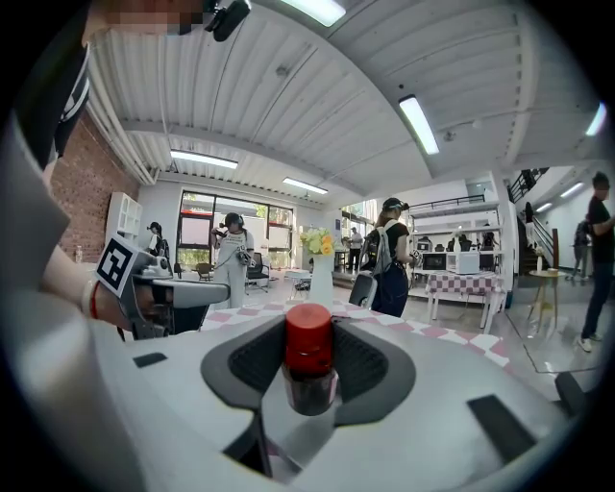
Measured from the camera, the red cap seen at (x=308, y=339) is 0.08m away.
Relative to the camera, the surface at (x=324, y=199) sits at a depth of 4.91m.
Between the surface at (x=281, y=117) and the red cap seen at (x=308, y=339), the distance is 2.50m.
